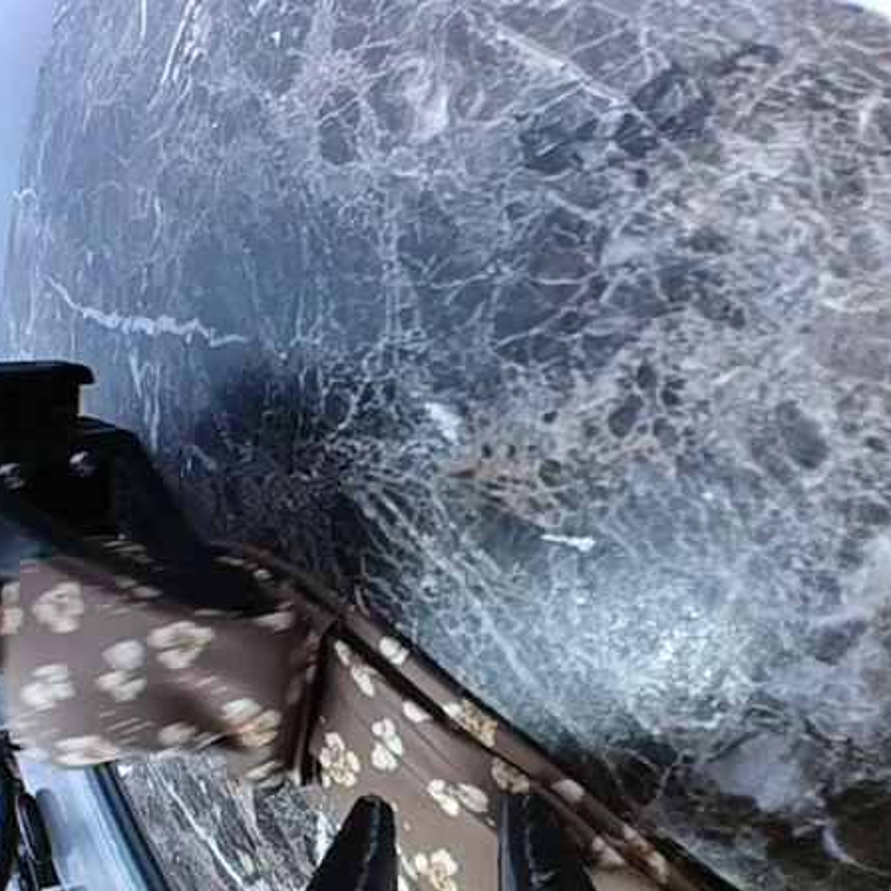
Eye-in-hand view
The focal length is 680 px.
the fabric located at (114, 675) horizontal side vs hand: left
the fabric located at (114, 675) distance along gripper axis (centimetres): 2.1
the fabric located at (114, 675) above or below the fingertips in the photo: above
